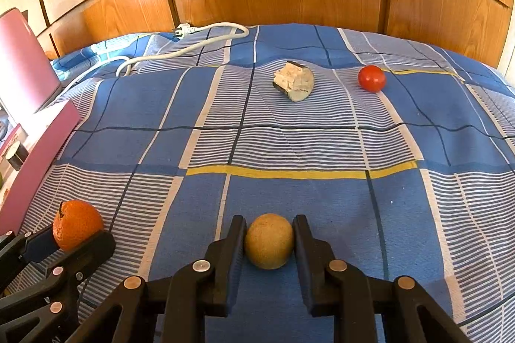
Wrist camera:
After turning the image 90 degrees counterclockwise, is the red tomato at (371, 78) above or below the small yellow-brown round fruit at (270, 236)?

above

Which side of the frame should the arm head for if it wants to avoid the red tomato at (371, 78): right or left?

left

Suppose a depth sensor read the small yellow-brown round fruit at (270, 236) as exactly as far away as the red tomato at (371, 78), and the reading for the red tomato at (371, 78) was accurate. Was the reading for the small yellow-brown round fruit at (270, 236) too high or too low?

too high

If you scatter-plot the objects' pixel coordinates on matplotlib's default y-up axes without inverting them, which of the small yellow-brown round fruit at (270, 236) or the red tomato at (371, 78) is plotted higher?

the small yellow-brown round fruit

